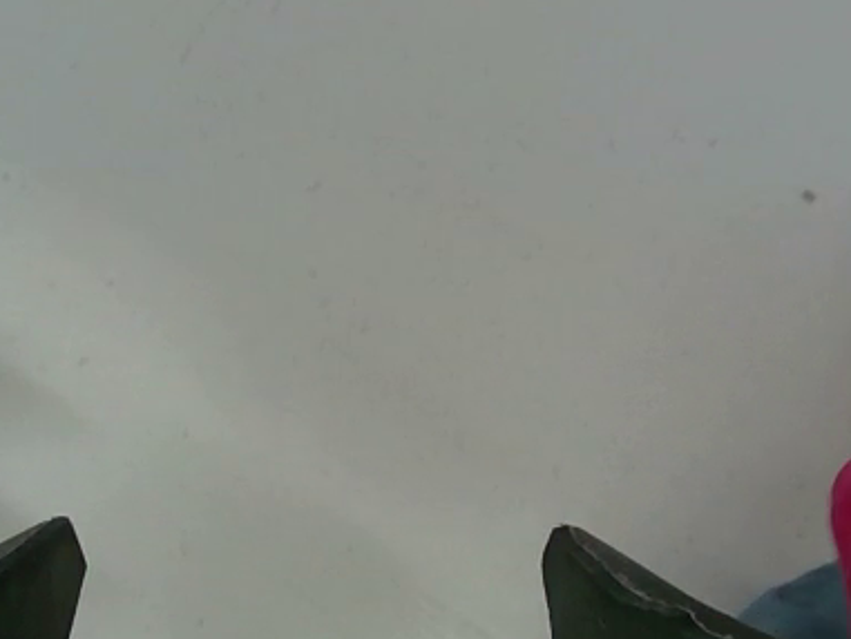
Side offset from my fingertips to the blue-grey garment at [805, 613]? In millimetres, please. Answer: 196 millimetres to the right to line up with the blue-grey garment at [805, 613].
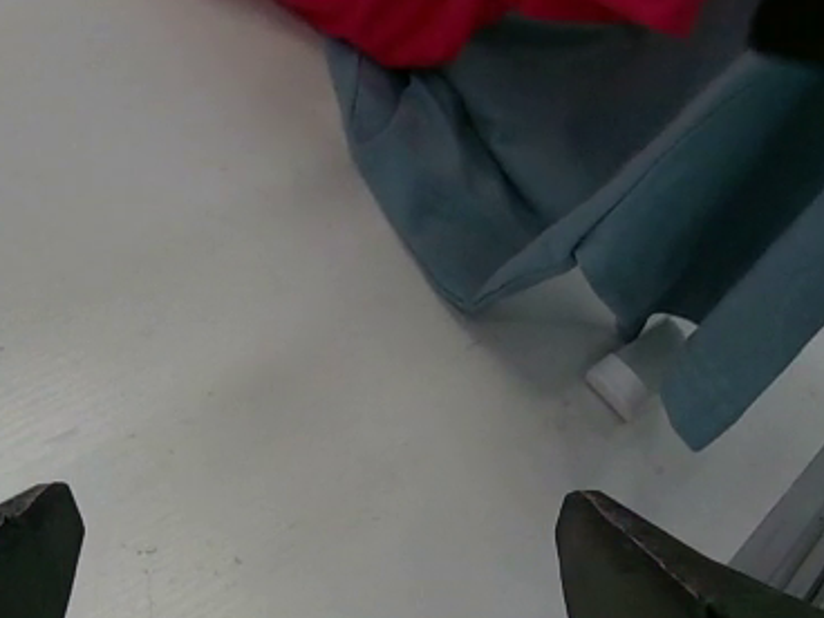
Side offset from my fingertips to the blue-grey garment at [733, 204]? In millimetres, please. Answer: 163 millimetres to the right to line up with the blue-grey garment at [733, 204].
